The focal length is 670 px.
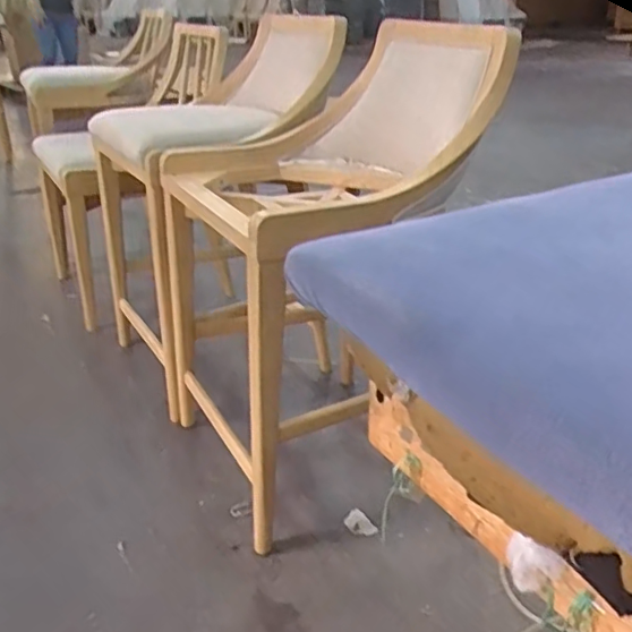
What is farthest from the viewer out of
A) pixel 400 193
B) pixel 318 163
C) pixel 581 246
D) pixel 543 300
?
pixel 318 163

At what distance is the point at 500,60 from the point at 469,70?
199mm

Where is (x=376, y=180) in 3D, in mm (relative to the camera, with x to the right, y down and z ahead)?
(120, -267, 1318)

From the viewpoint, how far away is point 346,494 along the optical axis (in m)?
1.279

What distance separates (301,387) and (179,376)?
0.422 meters

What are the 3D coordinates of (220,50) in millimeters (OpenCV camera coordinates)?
(-251, -697, 1753)

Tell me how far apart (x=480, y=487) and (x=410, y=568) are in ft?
2.874

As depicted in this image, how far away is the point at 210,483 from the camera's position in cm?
130.4

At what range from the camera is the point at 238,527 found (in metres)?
1.226

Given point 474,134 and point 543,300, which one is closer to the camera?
point 543,300

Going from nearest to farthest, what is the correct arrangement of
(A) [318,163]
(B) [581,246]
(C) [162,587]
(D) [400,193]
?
1. (B) [581,246]
2. (D) [400,193]
3. (C) [162,587]
4. (A) [318,163]

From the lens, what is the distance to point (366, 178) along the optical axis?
51.78 inches

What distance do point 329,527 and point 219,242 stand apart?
37.06 inches

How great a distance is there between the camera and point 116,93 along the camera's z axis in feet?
7.919

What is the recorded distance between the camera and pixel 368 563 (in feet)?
3.739

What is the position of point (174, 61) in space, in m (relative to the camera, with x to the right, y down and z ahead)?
(-0.442, -0.798, 2.095)

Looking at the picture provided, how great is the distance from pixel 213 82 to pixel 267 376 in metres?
1.060

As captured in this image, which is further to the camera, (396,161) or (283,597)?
(396,161)

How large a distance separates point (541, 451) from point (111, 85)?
2.465 meters

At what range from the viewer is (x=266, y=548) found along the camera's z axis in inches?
45.70

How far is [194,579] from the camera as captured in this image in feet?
3.672

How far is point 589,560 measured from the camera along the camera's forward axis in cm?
27.7
